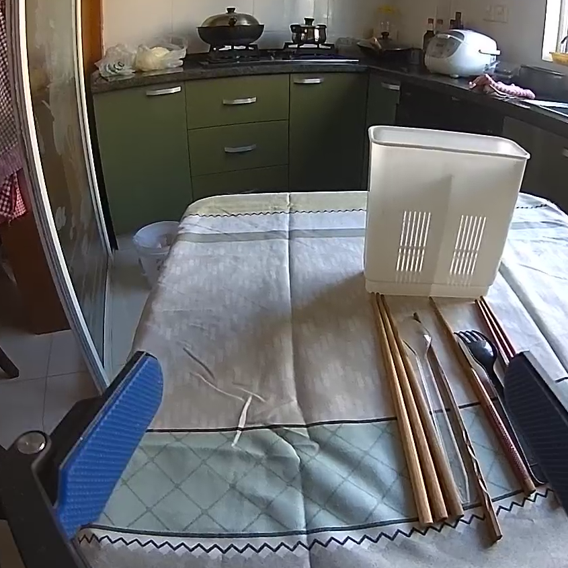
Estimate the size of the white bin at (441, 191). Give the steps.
Real span ≈ 16.5 cm
Opposite edges: (437, 296), (449, 131)
Span in pixels = √((449 - 437)² + (296 - 131)²) = 165 px
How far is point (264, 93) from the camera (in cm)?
174.8
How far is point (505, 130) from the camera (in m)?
1.204
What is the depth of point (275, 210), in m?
0.580
